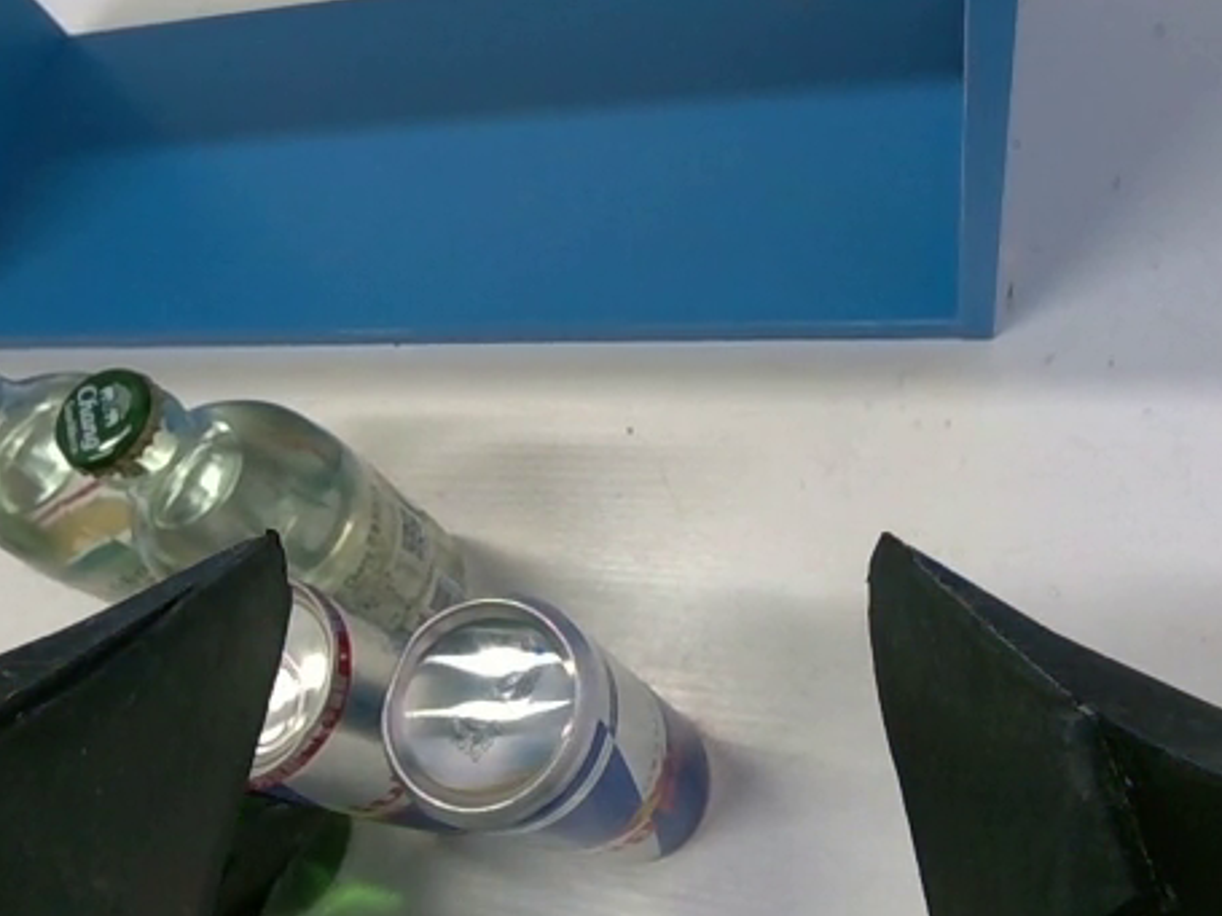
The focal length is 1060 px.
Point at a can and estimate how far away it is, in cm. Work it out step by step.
Pixel: (519, 731)
Opposite edges: (534, 830), (567, 618)
Span in pixels = sqrt((567 - 534)^2 + (830 - 618)^2) = 215 px
Actual span ≈ 4.6 cm
Distance from the camera = focal length * actual span / span in pixels = 1060 * 4.6 / 215 = 22.7 cm
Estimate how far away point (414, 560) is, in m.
0.337
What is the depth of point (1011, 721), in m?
0.093
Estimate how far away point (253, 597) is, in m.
0.137
